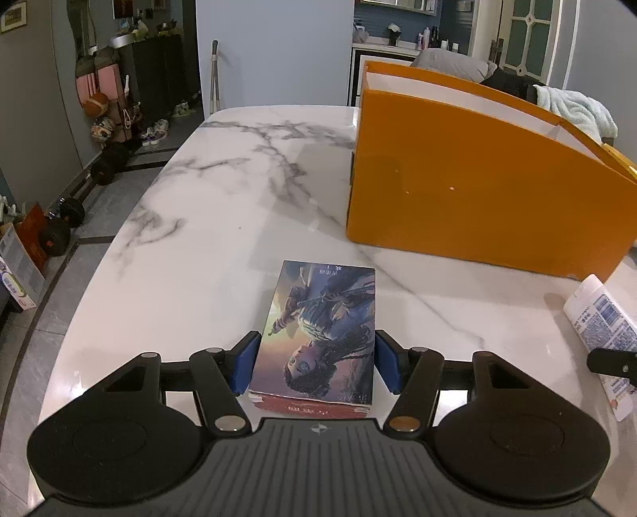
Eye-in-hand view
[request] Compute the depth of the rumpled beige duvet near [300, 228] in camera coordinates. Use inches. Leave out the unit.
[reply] not in the image
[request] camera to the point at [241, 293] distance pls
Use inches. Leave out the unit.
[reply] 7.5
